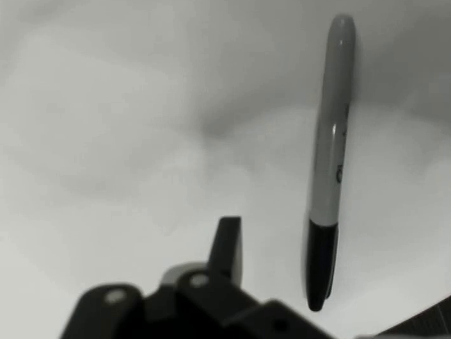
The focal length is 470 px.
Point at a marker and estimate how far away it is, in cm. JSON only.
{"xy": [339, 68], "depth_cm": 18.5}
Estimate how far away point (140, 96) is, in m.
0.188
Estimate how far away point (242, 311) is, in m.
0.098
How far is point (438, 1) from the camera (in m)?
0.177
